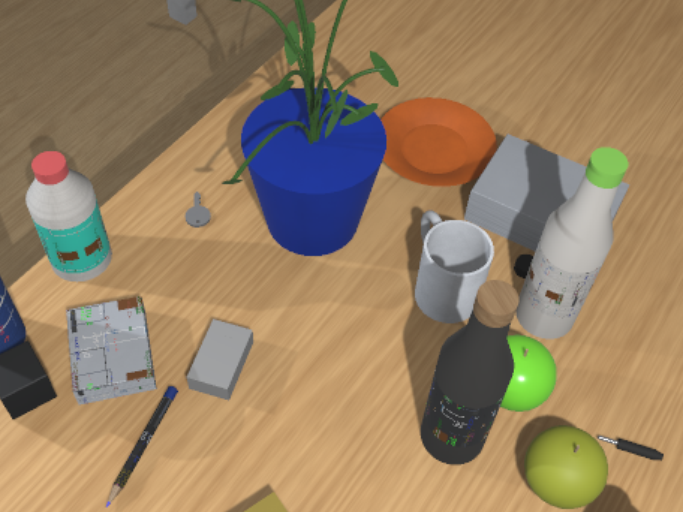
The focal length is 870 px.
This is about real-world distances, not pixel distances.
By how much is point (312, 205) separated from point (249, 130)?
0.328ft

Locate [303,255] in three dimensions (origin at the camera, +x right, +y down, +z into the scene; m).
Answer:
(-0.040, -0.001, 0.916)

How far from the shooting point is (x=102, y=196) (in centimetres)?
215.8

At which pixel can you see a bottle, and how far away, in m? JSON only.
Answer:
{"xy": [68, 219], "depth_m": 0.807}

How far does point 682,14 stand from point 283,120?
643mm

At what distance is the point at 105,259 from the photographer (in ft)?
2.92

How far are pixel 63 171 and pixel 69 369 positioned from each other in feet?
0.62

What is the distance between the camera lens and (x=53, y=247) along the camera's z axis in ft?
2.76

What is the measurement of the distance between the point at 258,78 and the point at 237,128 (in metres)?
0.09

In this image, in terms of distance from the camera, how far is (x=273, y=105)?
0.87m

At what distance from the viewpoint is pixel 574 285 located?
0.79 meters

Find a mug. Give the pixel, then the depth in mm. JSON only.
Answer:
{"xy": [453, 255], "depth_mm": 887}

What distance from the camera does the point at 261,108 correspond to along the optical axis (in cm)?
86.3

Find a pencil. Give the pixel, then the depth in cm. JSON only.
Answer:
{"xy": [143, 442], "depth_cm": 77.7}

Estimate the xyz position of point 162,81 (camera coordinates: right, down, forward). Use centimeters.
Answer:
(-49.8, -48.5, 240.7)

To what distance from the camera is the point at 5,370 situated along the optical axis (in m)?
0.78

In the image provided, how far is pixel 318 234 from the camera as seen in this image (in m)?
0.87

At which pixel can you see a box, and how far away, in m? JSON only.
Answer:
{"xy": [110, 351], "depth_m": 0.809}
